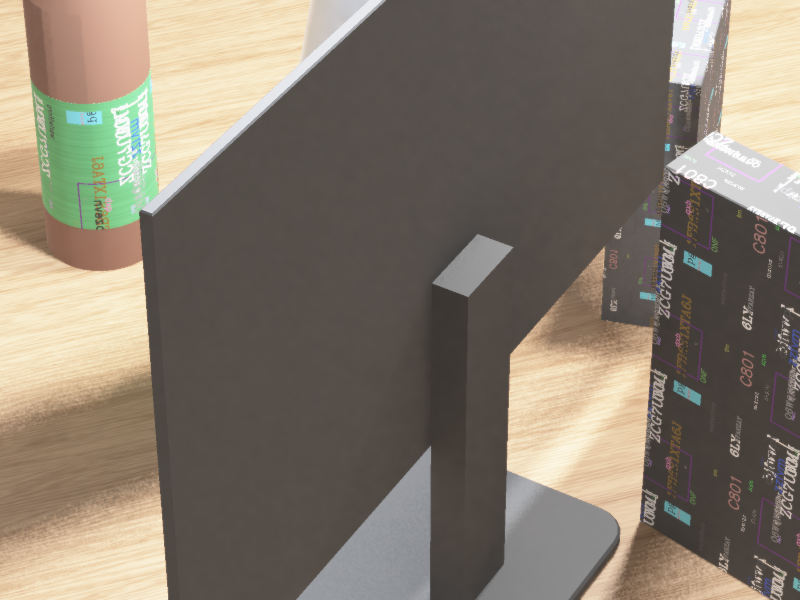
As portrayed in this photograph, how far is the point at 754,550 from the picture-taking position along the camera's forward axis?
1.90 m

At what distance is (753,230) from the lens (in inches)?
69.00

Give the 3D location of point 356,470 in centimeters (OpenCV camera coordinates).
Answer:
(-2.6, 10.2, 172.8)

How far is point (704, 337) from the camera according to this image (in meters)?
1.83

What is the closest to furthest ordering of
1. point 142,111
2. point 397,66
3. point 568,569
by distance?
point 397,66, point 568,569, point 142,111

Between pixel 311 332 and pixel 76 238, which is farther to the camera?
pixel 76 238

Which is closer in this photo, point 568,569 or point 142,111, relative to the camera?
point 568,569

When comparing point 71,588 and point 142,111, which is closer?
point 71,588

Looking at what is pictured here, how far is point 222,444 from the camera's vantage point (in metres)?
1.56

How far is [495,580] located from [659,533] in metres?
0.13

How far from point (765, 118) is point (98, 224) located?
555 millimetres

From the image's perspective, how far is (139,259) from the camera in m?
2.19

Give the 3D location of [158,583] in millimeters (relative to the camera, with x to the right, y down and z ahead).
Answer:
(-161, 189, 1929)

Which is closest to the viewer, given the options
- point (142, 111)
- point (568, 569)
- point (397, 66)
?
point (397, 66)

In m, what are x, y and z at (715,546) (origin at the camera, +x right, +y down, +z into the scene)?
(0.210, 0.164, 1.929)

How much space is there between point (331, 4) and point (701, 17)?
1.043 ft

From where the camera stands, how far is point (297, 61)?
2394 millimetres

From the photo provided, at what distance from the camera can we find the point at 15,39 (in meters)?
2.42

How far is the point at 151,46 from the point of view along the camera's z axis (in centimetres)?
241.1

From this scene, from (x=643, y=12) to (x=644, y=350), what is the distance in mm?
317

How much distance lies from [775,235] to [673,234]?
0.09 metres

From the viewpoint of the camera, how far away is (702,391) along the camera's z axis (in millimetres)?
1860

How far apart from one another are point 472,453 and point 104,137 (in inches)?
17.60
